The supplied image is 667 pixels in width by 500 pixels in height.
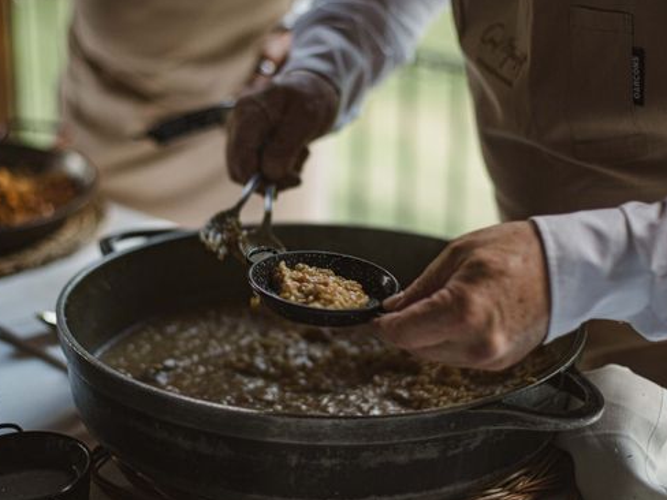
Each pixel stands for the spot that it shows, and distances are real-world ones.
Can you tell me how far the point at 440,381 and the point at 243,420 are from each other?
16.9 inches

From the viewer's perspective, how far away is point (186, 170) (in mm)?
3077

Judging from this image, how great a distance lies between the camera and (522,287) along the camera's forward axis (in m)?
1.07

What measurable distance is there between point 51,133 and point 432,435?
7.14ft

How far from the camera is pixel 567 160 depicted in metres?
1.51

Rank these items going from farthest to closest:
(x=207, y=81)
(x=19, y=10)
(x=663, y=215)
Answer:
(x=19, y=10) → (x=207, y=81) → (x=663, y=215)

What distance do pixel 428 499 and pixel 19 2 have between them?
19.1ft

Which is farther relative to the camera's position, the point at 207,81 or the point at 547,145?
the point at 207,81

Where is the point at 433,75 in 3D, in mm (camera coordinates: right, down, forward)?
(607, -1053, 6490)

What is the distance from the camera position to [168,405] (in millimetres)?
1118

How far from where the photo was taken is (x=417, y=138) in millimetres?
6627

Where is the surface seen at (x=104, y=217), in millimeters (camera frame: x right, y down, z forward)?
(-477, -67, 2214)

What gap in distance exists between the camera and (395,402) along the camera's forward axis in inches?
55.9

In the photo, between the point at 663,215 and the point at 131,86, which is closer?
the point at 663,215

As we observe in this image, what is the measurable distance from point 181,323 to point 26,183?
0.73m

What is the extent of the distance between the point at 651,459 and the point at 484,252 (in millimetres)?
366

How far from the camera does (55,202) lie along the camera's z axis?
2187mm

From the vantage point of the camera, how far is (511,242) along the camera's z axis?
108cm

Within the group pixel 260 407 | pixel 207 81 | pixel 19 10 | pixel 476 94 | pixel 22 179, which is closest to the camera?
pixel 260 407

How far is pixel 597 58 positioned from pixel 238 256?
0.59 metres

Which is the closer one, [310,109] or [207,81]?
[310,109]

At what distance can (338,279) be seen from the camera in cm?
127

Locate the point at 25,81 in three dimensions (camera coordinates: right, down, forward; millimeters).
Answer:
(-1954, -1070, 6740)
